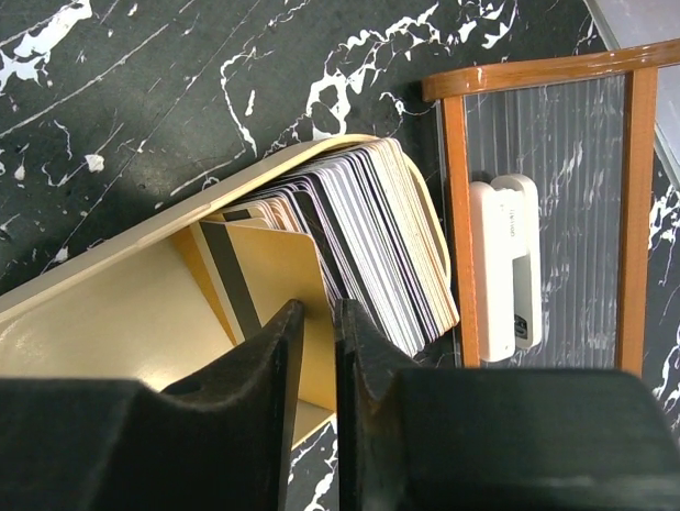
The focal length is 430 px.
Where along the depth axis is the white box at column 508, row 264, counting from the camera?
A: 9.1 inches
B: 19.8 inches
A
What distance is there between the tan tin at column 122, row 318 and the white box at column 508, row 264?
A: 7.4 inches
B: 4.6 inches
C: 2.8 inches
A
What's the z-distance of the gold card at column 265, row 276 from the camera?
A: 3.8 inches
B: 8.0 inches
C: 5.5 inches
C
